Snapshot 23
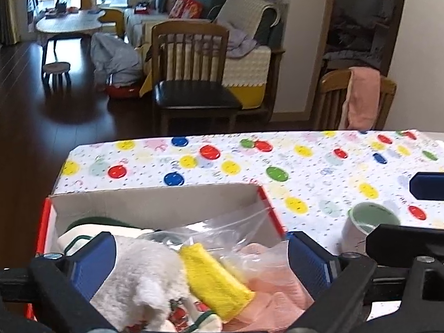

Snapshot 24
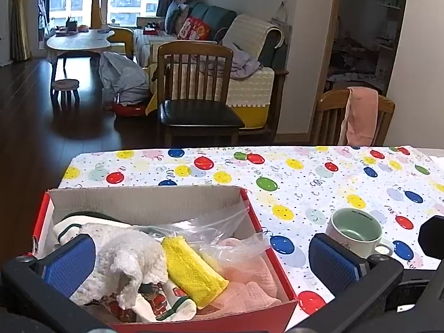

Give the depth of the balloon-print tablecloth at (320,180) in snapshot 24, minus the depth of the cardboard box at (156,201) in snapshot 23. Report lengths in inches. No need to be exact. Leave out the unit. 11
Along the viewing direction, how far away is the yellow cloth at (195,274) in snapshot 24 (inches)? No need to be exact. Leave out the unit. 14
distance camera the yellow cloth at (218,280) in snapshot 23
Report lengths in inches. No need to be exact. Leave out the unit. 13
